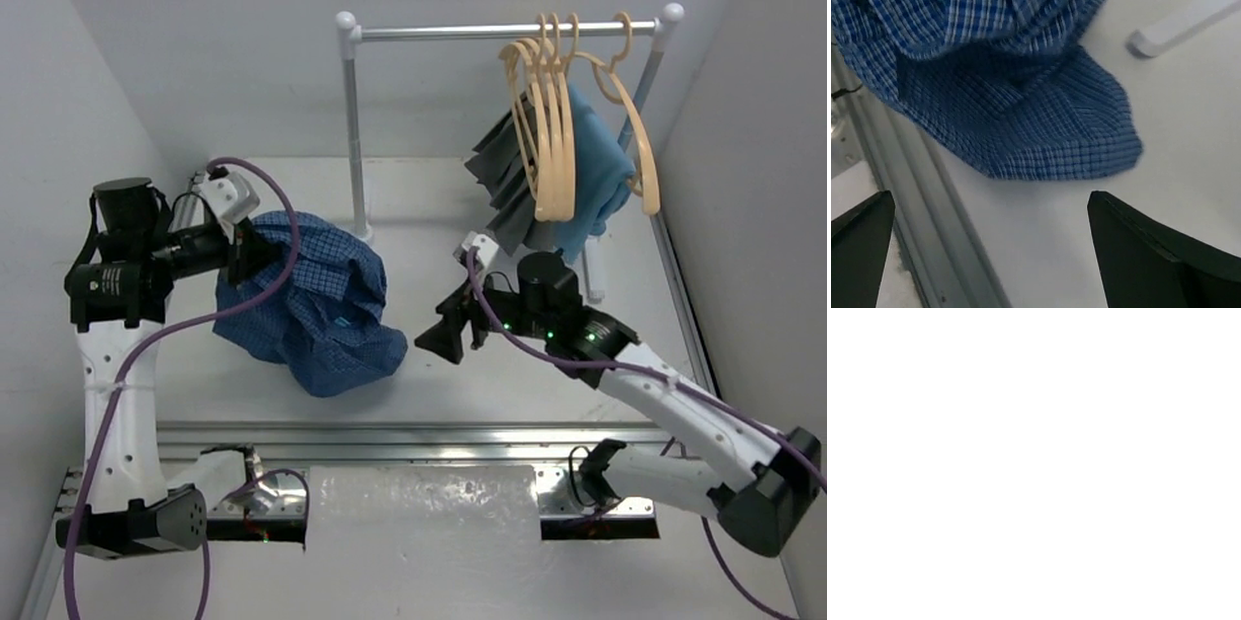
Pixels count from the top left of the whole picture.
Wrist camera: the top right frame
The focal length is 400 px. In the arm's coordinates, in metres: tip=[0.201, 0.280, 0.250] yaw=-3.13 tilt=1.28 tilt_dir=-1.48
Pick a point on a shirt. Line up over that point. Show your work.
Shirt: at (990, 34)
Spot straight below the gripper: (1061, 273)
Offset right in the image ≈ 0.000 m
Offset up in the image ≈ 0.085 m
Image right, in the arm's axes = (cos(yaw), sin(yaw)) = (cos(-3.13), sin(-3.13)) = (-1.000, -0.012)
Image up, in the arm's axes = (-sin(yaw), cos(yaw)) = (0.012, -1.000)
Move = offset right × image right + offset up × image up = 0.000 × (-1.000, -0.012) + 0.085 × (0.012, -1.000) = (0.001, -0.085) m
Goal = tip + move = (0.201, 0.280) + (0.001, -0.085) = (0.202, 0.195) m
Distance to move = √(0.001² + (-0.085)²) = 0.085 m
Lined up before the move (within 0.02 m)? 0.085 ≥ 0.02, so no
